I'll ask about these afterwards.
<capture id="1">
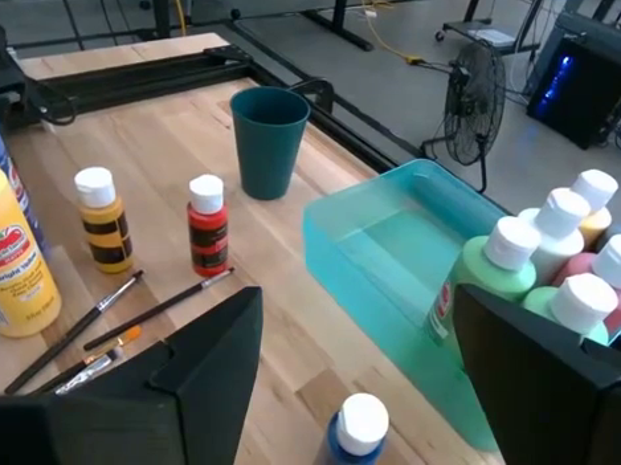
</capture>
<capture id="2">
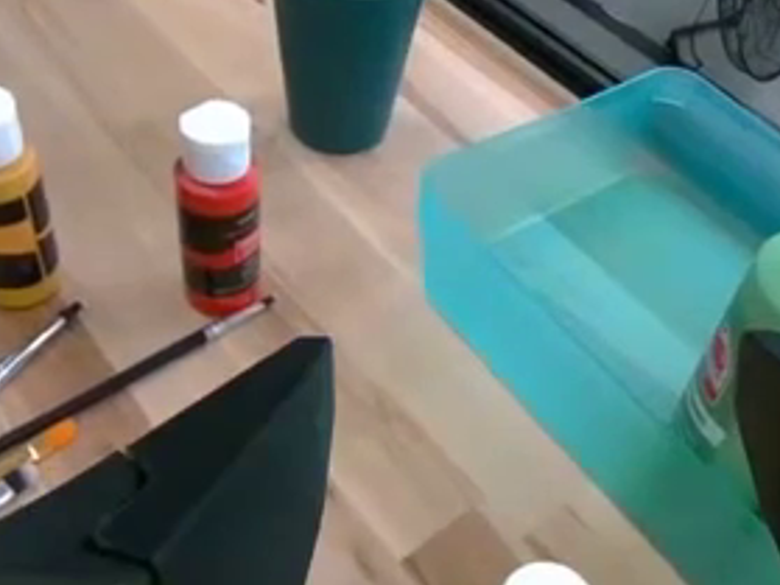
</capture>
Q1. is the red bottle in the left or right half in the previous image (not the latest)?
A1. left

